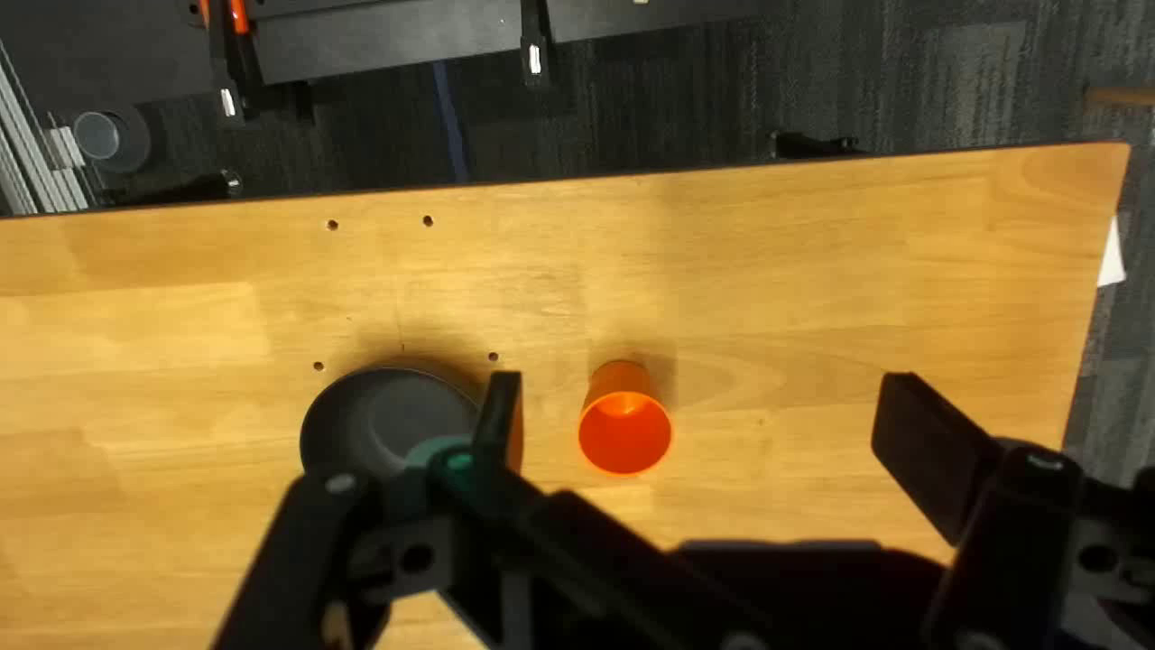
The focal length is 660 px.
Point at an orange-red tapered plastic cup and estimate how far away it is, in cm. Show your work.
Position in the image: (623, 435)
Edge pixels: (596, 369), (642, 471)
Size in the image = sqrt((642 - 596)**2 + (471 - 369)**2) = 112 px
True size ~ 9.7 cm
Depth = focal length * true size / size in the image = 660 * 9.7 / 112 = 57.2 cm
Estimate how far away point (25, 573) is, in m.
0.715
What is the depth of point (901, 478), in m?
0.150
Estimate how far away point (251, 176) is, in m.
1.446
